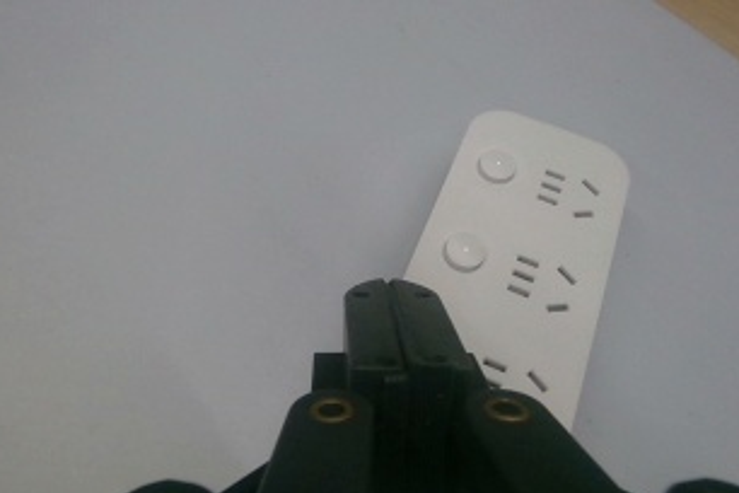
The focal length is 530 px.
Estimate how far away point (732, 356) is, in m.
0.209
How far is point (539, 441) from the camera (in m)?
0.065
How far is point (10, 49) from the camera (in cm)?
25.9
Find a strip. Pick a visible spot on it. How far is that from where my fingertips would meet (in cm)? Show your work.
Where the fingertips would meet: pixel (371, 330), depth ≈ 11.2 cm
Strip: pixel (530, 242), depth ≈ 18.8 cm
Forward = object depth - fingertip depth = 18.8 - 11.2 = 7.6 cm
Right of the fingertips ≈ 6.3 cm
Down from the fingertips ≈ -2.6 cm
Total distance = sqrt(forward^2 + right^2 + down^2) = sqrt(7.6^2 + 6.3^2 + (-2.6)^2) = 10.2 cm
